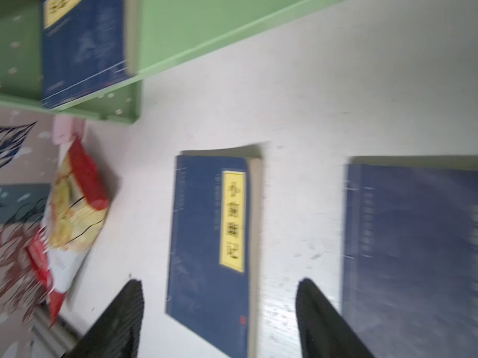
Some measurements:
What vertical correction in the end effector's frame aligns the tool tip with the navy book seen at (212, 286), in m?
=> down 0.168
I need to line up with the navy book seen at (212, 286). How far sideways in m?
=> left 0.006
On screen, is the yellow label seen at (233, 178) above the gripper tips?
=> yes
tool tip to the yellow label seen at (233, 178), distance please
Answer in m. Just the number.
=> 0.180
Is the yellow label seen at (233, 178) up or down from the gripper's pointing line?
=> down
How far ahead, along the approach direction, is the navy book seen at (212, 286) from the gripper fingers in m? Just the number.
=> 0.125
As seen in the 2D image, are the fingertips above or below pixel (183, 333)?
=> above
